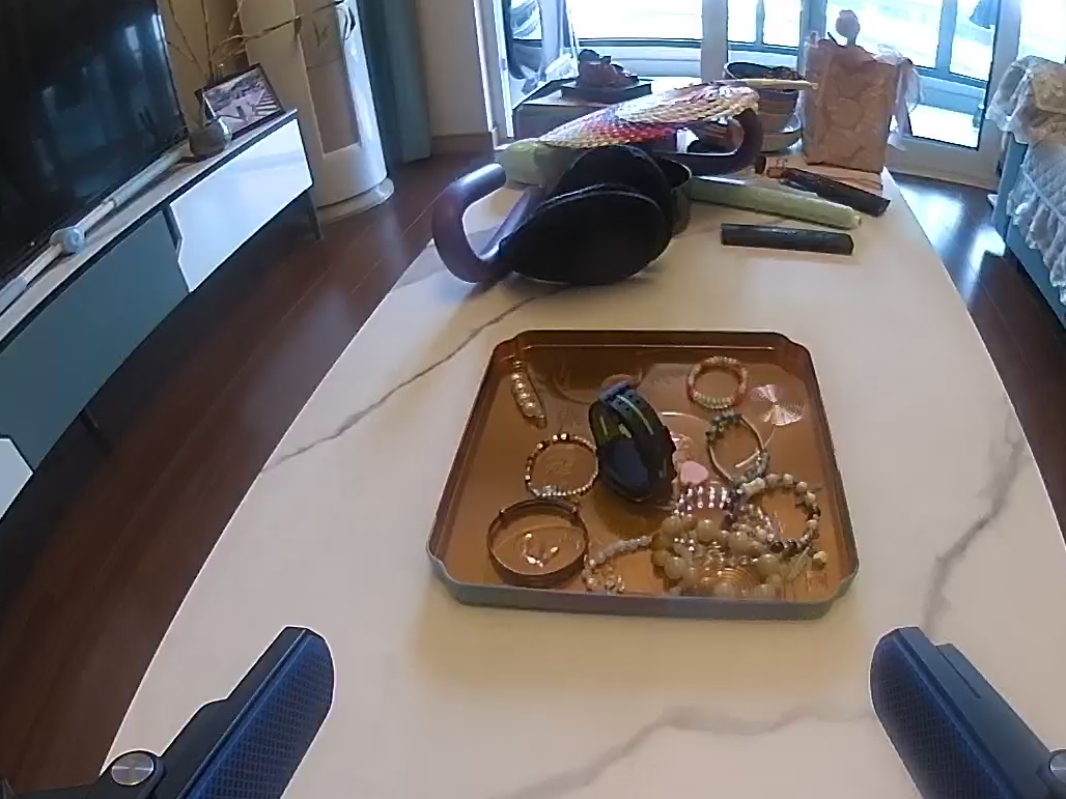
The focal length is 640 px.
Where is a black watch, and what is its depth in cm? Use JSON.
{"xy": [634, 439], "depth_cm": 38.1}
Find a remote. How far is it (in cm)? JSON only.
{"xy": [789, 240], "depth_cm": 65.6}
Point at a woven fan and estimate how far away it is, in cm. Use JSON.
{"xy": [660, 111], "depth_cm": 64.0}
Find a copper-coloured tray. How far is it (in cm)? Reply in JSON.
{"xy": [483, 417], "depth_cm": 47.0}
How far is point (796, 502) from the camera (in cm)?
39.9
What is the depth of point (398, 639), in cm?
34.2
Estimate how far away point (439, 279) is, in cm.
63.2
